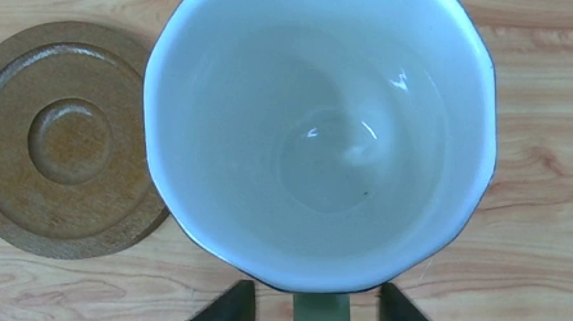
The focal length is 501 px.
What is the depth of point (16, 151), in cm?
22.9
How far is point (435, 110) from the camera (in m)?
0.108
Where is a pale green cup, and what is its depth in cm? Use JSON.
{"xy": [319, 118], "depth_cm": 12.8}
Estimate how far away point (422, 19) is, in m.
0.100
